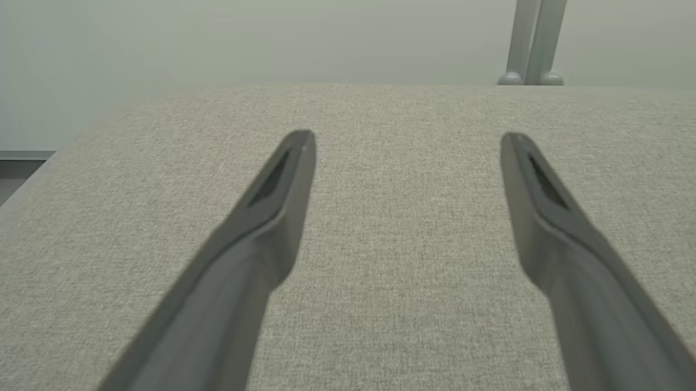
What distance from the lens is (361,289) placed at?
0.256 m

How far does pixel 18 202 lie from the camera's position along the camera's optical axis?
358 mm

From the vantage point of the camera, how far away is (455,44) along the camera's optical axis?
701mm

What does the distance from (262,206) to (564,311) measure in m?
0.053

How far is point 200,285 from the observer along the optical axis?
0.241 feet

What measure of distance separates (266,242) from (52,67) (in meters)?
0.854

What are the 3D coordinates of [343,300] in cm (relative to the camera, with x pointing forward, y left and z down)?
(25.2, 0.1, 5.3)

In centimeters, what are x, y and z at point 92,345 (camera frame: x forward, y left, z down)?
(24.8, 12.3, 7.2)

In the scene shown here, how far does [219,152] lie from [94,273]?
118mm

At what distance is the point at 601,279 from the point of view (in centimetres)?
6.8

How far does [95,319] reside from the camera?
260mm

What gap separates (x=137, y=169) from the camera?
35.9 centimetres

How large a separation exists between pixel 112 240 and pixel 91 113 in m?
0.618

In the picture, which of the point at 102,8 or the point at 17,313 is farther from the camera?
the point at 102,8

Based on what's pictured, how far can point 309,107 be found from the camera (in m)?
0.409

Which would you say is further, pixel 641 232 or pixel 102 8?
pixel 102 8

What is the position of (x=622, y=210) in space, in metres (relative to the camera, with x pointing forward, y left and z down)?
(0.285, -0.175, 0.010)

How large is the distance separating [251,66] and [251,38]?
0.048 metres

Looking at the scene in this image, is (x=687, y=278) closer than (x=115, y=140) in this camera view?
Yes

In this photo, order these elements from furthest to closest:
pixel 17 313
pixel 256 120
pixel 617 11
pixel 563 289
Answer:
pixel 617 11 > pixel 256 120 > pixel 17 313 > pixel 563 289

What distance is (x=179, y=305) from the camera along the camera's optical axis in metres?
0.071

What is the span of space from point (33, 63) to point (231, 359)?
880 millimetres

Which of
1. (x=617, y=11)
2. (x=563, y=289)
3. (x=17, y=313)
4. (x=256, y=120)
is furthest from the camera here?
(x=617, y=11)
